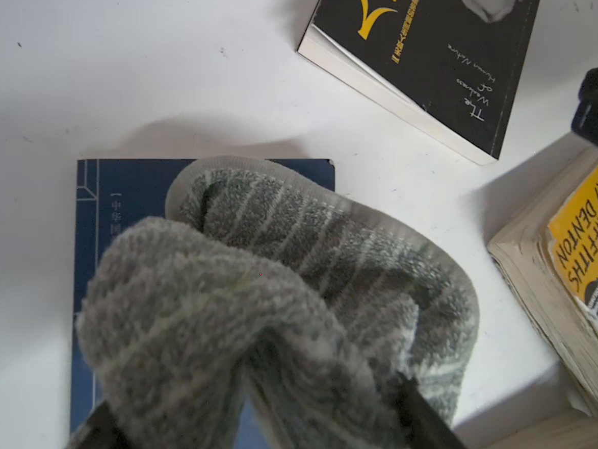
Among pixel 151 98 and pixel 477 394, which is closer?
pixel 151 98

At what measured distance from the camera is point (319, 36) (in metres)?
0.187

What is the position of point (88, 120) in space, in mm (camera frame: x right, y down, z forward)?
(-108, -50, 162)

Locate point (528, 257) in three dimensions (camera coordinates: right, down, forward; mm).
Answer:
(132, 17, 217)

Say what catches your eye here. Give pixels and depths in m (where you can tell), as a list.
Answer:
- black book (444, 16): 0.224 m
- bunched grey cloth (254, 298)
- small blue book (127, 191): 0.160 m

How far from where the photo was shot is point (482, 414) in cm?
23.1

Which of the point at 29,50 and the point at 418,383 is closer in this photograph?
the point at 418,383

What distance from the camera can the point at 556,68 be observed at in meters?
0.278

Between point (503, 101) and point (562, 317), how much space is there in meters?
0.130

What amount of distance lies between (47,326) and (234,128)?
0.130 metres

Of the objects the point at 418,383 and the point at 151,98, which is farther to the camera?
the point at 151,98

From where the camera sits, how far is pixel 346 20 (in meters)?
0.191

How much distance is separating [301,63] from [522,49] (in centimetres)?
16.2

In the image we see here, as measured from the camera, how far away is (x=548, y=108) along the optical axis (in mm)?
271

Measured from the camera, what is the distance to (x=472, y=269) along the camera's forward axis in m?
0.236

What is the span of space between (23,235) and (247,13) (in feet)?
0.542

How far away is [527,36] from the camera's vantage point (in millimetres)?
252

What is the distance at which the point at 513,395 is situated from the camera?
0.788ft
